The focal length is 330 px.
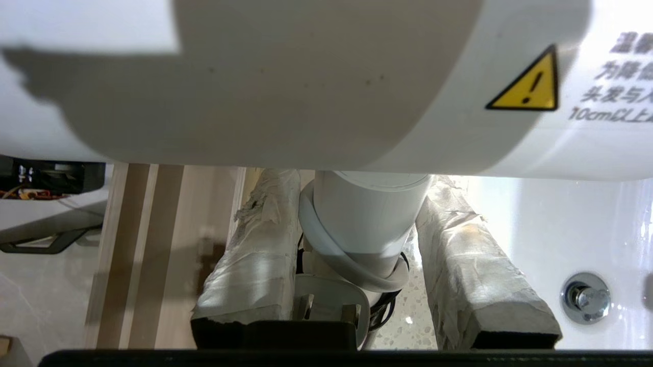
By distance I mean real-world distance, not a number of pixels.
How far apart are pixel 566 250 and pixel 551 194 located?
0.206 ft

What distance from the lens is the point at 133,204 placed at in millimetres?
604

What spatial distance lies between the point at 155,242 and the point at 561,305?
0.686 m

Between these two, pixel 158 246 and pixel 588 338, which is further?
pixel 158 246

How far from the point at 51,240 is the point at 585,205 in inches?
45.38

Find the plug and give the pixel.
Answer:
(326,300)

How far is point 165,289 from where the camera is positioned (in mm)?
719

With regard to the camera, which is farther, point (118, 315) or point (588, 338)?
point (118, 315)

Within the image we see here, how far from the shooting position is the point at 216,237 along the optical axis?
738 millimetres

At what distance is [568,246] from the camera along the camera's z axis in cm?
36.1

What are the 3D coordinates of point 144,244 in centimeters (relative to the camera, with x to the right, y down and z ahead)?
(-35.6, 11.7, 63.6)

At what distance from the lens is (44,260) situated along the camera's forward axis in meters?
0.996

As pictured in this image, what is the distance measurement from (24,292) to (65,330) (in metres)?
0.163

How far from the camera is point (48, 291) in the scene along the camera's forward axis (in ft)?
3.252

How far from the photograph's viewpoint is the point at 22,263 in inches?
38.76

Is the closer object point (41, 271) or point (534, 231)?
point (534, 231)

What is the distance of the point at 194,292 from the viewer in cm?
71.9

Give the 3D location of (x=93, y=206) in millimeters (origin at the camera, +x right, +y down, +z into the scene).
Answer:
(-614, 57, 859)
